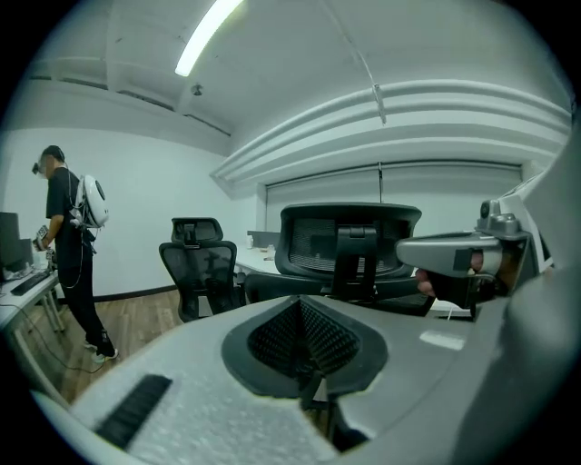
### Can you tell me whether the point at x=301, y=242 or the point at x=321, y=183 is closer to the camera?
[A] the point at x=321, y=183 [B] the point at x=301, y=242
[B]

### What's the camera's distance to the point at x=279, y=188?
[A] 5.71 m [B] 1.21 m [C] 2.03 m [D] 3.41 m
[C]

### Could you estimate how far the point at x=230, y=173 is from the camera?
[A] 2.10 m [B] 3.86 m
[A]

